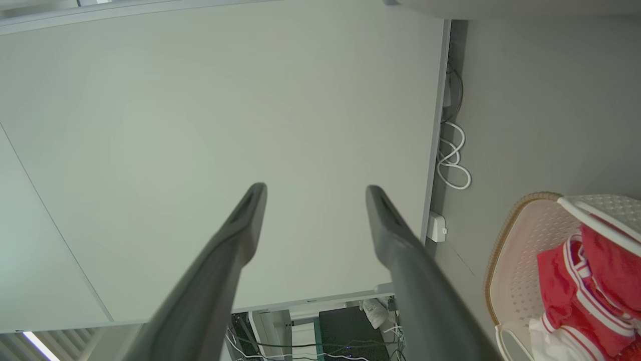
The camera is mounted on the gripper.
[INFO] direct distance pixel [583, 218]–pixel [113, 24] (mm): 870
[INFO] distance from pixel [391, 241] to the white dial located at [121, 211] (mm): not in frame
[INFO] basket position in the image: [515, 240]
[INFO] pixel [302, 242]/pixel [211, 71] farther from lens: pixel [302, 242]
